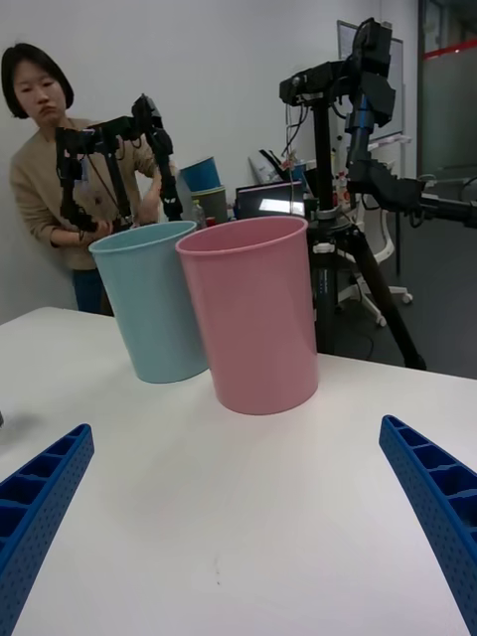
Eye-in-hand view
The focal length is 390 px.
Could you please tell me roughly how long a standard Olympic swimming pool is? 50 metres
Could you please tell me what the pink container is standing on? A white table
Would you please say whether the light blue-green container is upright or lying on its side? It is standing upright.
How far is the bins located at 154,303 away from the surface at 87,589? 13.5 inches
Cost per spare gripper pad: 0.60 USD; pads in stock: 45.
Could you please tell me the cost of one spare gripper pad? 0.60 USD
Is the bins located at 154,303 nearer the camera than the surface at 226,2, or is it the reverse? the bins located at 154,303
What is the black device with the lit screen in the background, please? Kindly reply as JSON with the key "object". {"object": "laptop"}
